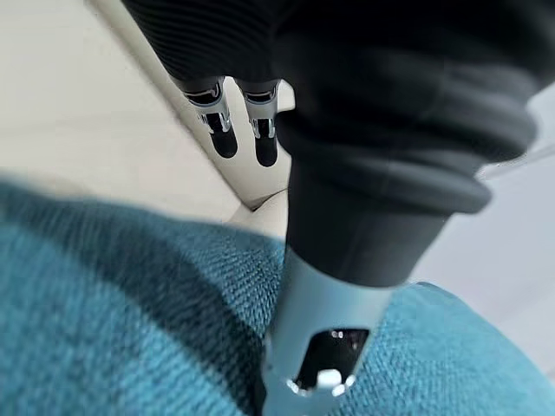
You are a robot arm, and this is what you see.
What's the range from the camera to pixel [76, 371]? approximately 65 millimeters
Given 120 millimeters, is pixel [150, 375] nearer the camera than that? Reply YES or NO. YES
is pixel [399, 280] nearer to camera compared to pixel [14, 206]
Reply YES or NO. YES
